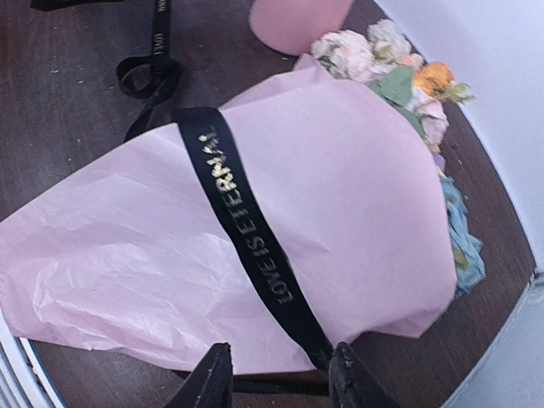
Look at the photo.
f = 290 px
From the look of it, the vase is 30.2 cm from the camera.
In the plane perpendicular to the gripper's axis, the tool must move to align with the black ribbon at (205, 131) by 3.9 cm left and 6.3 cm up.
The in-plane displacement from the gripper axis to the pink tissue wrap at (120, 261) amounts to 11.1 cm left and 2.3 cm down.
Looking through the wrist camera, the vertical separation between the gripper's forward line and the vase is 16.0 cm up.
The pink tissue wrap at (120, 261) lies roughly 14.2 cm from the fingertips.
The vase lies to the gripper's right.
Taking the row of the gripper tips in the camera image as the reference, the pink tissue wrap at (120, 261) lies above it.
